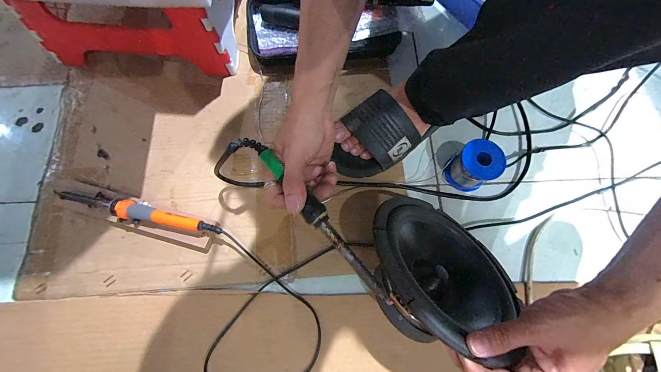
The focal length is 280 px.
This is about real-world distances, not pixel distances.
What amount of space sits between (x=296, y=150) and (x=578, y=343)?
29.4 centimetres

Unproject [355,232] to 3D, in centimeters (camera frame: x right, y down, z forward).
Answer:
(3.8, 7.1, 43.4)

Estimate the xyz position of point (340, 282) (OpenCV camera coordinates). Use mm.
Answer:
(14, 140, 409)

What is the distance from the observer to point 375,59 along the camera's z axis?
1.707 feet

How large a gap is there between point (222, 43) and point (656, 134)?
791 mm

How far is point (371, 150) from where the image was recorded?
425 mm

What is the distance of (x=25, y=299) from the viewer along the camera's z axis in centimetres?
39.3

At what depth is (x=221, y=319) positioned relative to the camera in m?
0.389

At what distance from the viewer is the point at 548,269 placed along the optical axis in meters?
0.427

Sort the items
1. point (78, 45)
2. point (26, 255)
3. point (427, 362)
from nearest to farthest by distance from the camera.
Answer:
1. point (427, 362)
2. point (26, 255)
3. point (78, 45)

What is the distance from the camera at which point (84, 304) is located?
39.2cm

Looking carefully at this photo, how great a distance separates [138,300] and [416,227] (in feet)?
1.296

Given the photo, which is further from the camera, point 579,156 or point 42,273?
point 579,156

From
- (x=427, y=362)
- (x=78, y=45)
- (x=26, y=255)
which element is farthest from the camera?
(x=78, y=45)

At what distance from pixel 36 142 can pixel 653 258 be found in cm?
78.4

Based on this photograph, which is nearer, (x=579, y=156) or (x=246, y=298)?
(x=246, y=298)

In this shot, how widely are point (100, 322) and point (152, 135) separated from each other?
0.933 ft

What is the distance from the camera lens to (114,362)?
1.216ft

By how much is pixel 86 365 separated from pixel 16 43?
0.572 metres

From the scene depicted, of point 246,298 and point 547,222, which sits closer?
point 246,298

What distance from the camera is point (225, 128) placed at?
1.586 ft

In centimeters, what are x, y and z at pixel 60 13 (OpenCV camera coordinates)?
(-46.4, -29.6, 48.7)

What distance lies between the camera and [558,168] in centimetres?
48.5
